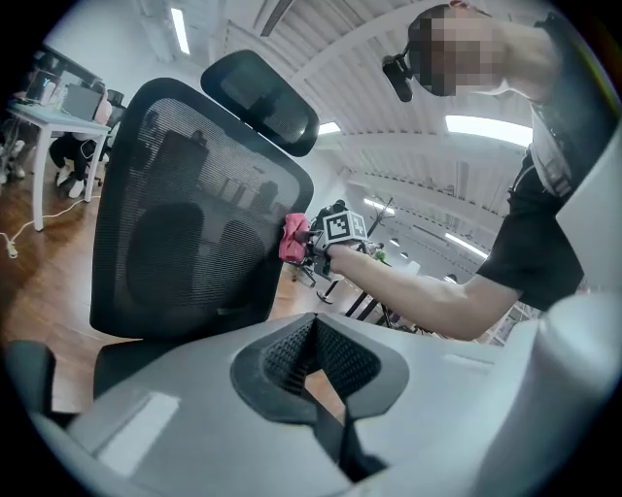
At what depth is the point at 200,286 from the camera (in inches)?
9.81

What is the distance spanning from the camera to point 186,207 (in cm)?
20.8

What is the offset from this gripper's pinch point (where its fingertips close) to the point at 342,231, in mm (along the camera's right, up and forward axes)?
(55, 82, 208)

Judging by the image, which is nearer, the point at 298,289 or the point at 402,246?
the point at 298,289

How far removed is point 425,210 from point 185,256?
4.745m

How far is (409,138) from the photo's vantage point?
1.716 m

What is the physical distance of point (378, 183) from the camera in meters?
3.570

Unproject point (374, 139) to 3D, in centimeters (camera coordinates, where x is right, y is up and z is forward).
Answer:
(110.2, 191.8, 222.6)

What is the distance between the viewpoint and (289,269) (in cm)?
217.7

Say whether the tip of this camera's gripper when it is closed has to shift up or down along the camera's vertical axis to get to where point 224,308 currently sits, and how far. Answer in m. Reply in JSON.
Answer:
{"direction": "down", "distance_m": 0.097}

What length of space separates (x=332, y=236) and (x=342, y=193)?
15.016ft

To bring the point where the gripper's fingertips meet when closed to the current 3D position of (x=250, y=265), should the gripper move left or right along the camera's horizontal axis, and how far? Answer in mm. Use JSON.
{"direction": "left", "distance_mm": 161}

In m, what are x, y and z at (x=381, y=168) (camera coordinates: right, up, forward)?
(1.668, 1.887, 3.216)

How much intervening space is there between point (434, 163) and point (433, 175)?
1.108ft

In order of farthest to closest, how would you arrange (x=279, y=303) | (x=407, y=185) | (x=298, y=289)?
(x=407, y=185), (x=298, y=289), (x=279, y=303)

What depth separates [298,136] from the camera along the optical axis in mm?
336

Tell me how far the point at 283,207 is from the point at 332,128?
2.443m

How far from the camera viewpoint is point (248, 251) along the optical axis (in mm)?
325

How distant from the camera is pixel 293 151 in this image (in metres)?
0.361

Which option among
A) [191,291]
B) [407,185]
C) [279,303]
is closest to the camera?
[191,291]

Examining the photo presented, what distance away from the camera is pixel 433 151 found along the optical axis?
57.25 inches

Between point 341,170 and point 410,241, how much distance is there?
127.41 inches

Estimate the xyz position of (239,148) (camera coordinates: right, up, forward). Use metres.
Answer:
(-0.156, 0.203, 0.257)

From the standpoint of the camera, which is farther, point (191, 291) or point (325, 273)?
point (325, 273)

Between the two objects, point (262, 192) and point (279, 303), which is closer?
point (262, 192)

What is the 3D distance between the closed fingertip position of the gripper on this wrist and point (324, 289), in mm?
2287

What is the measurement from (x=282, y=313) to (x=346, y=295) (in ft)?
5.334
